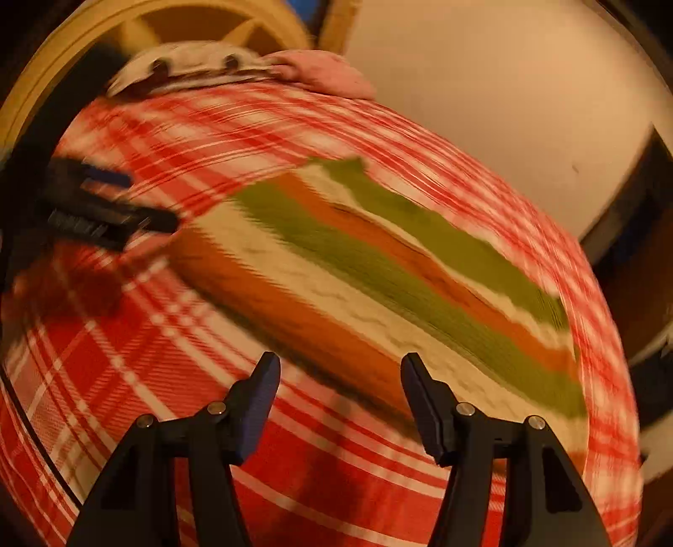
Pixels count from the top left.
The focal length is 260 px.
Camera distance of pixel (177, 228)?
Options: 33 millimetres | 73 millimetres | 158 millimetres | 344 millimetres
158 millimetres

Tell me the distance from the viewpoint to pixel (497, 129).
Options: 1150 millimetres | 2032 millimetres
1150 millimetres

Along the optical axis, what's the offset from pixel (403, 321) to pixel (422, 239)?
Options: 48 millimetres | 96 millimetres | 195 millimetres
96 millimetres

